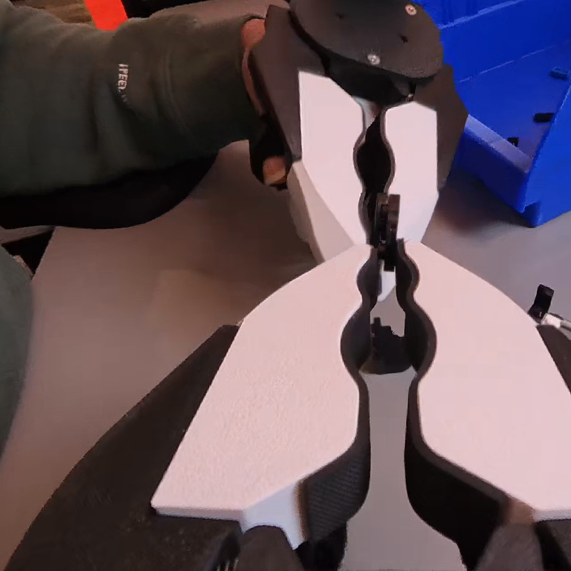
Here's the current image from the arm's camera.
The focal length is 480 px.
<question>I'd like the distance from the camera to the spot at pixel [278, 550]. Measure in metres.</question>
<answer>The estimated depth of the spot at pixel [278, 550] from the camera is 0.060 m.</answer>
<question>Which is nearer to us in this shot, the spot at pixel [179, 343] or the spot at pixel [462, 380]?</question>
<answer>The nearer to the camera, of the spot at pixel [179, 343] and the spot at pixel [462, 380], is the spot at pixel [462, 380].</answer>
<question>Seen from the camera, which is farther off, the spot at pixel [304, 436] or the spot at pixel [58, 312]?</question>
<answer>Of the spot at pixel [304, 436] and the spot at pixel [58, 312], the camera is farther from the spot at pixel [58, 312].</answer>
<question>Can you measure the spot at pixel [179, 343] to the spot at pixel [278, 550], in metres?</question>
<answer>The distance of the spot at pixel [179, 343] from the spot at pixel [278, 550] is about 0.233 m.</answer>
